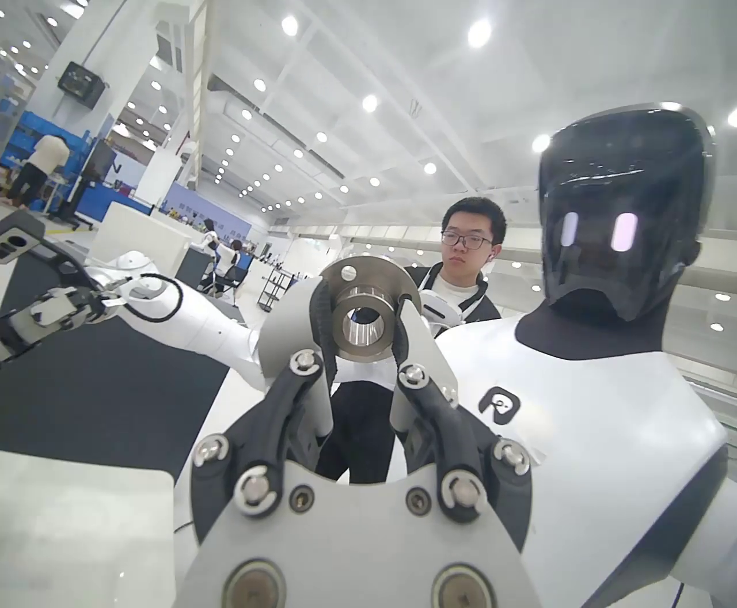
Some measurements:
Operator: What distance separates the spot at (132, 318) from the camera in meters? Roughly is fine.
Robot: 0.4
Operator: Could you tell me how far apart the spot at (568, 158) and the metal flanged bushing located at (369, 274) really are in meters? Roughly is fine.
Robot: 0.3
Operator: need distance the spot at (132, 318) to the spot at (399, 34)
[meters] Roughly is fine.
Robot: 4.9
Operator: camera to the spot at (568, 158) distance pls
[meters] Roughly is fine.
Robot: 0.3
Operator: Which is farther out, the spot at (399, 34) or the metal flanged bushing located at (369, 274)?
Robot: spot at (399, 34)
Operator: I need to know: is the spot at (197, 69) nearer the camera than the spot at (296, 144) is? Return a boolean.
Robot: true
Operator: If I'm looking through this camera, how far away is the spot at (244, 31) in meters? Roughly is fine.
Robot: 4.3
